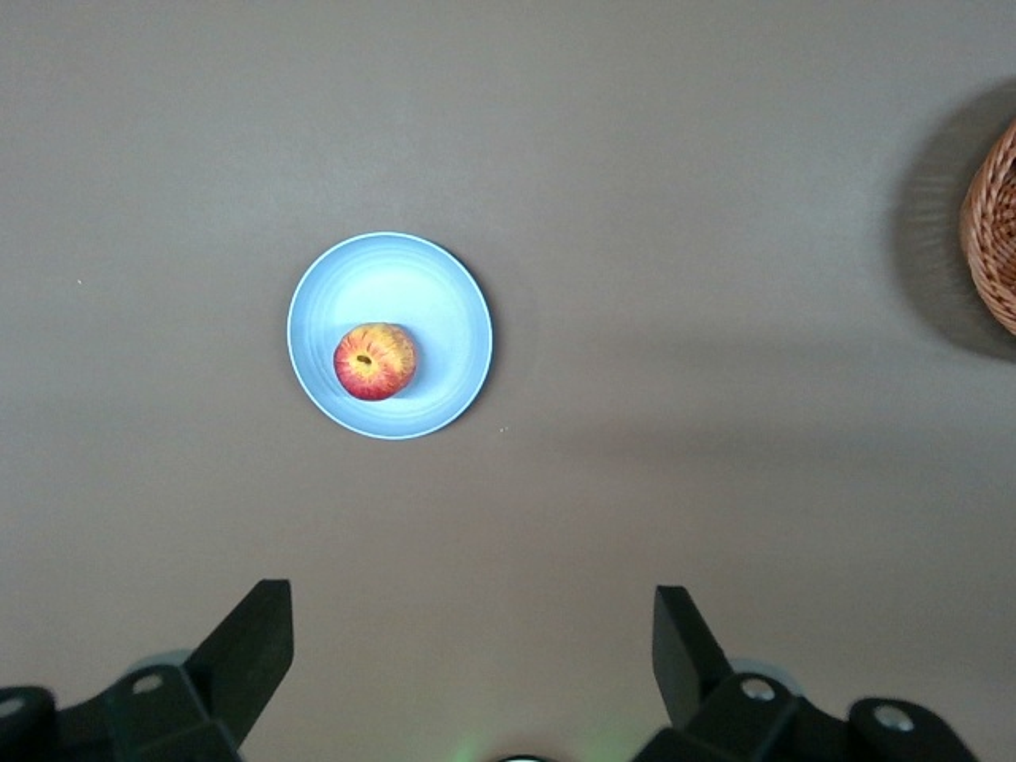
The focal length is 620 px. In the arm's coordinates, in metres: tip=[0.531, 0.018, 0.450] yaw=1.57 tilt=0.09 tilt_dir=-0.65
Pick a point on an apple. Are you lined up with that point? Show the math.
Apple: pixel (375, 356)
Where the gripper would land: (527, 377)
Gap right in the image: about -0.135 m
Gap up in the image: about 0.030 m
Image right, in the arm's axes = (cos(yaw), sin(yaw)) = (cos(1.57), sin(1.57)) = (0.001, 1.000)
Image up, in the arm's axes = (-sin(yaw), cos(yaw)) = (-1.000, 0.001)
Move = gap right * image right + gap up * image up = -0.135 * (0.001, 1.000) + 0.030 * (-1.000, 0.001) = (-0.030, -0.135) m
New position = tip + move = (0.531, 0.018) + (-0.030, -0.135) = (0.501, -0.117) m
Distance to move = sqrt((-0.030)^2 + (-0.135)^2) = 0.138 m
Lined up (within 0.02 m)? 0.138 >= 0.02, so no
